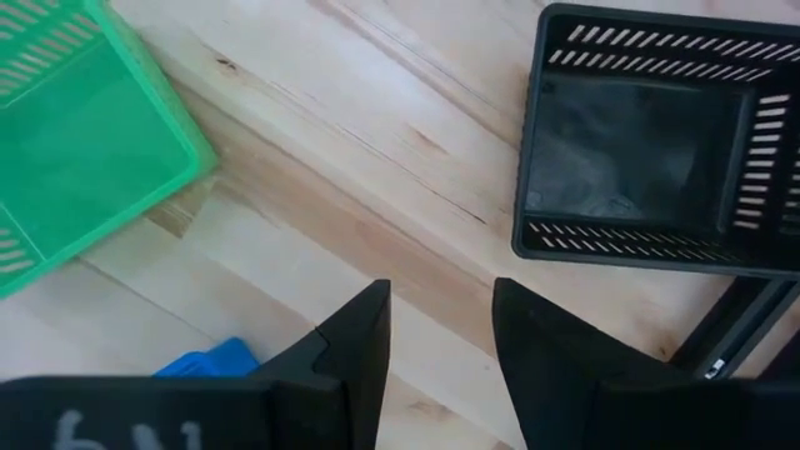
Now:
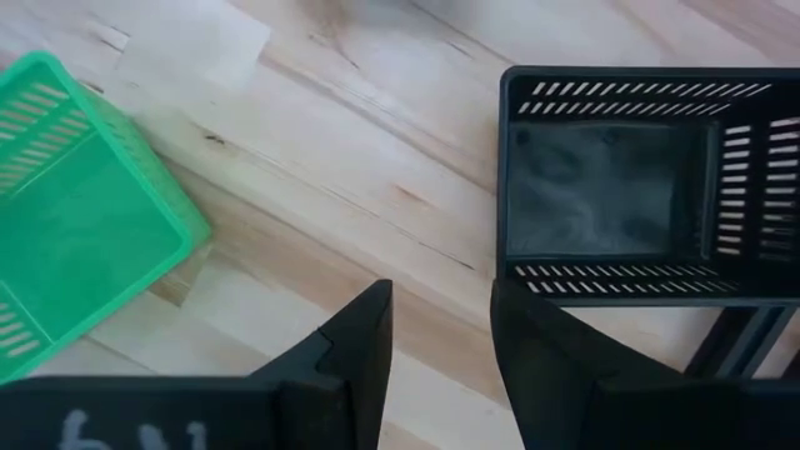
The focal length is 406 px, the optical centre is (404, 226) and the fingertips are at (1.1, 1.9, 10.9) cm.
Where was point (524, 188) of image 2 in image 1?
[547, 143]
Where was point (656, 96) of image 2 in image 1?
[697, 54]
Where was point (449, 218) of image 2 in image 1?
[465, 167]
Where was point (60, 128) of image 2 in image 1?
[63, 32]
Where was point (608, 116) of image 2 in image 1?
[640, 74]
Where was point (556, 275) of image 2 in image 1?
[571, 234]
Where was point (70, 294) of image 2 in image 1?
[66, 214]
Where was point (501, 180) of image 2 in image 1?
[527, 133]
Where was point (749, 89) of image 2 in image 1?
[795, 52]
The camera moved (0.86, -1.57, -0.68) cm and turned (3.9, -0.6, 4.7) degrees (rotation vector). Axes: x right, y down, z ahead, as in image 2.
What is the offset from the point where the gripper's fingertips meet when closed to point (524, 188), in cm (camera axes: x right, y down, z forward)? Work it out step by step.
In image 1: (547, 143)
Lens distortion: small
Without the rotation = (547, 143) rotated by (-3.9, 0.6, -4.7) degrees = (544, 160)
Disparity in y = 160 - 188 = -28 px
Pixels from centre = 160 - 226 = -66 px
Depth = (focal length * move down - pixels from centre * move ahead) / disparity = (406 * (-1.57) - (-66) * (-0.68)) / (-28) = (-637.42 - 44.88) / (-28) = -682.3 / (-28) = 24.4 cm
Right of the camera = (x - centre x) * depth / focal length = (524 - 404) * 24.4 / 406 = 7.2 cm
Down from the camera = (y - centre y) * depth / focal length = (188 - 226) * 24.4 / 406 = -2.3 cm
From the fingertips = (right, down, depth) - fingertips = (7.2, -2.3, 24.4) - (1.1, 1.9, 10.9) = (6.1, -4.2, 13.5) cm
Is that point where the fingertips would close? no
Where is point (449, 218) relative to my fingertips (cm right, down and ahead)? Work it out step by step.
In image 1: (465, 167)
Lens distortion: small
Without the rotation = (465, 167) rotated by (-3.9, 0.6, -4.7) degrees = (465, 190)
Disparity in y = 190 - 218 = -28 px
Pixels from centre = 190 - 226 = -36 px
Depth = (focal length * move down - pixels from centre * move ahead) / disparity = (406 * (-1.57) - (-36) * (-0.68)) / (-28) = (-637.42 - 24.48) / (-28) = -661.9 / (-28) = 23.6 cm
Right of the camera = (x - centre x) * depth / focal length = (449 - 404) * 23.6 / 406 = 2.6 cm
Down from the camera = (y - centre y) * depth / focal length = (218 - 226) * 23.6 / 406 = -0.5 cm
From the fingertips = (right, down, depth) - fingertips = (2.6, -0.5, 23.6) - (1.1, 1.9, 10.9) = (1.5, -2.4, 12.7) cm
Is that point where the fingertips would close? no
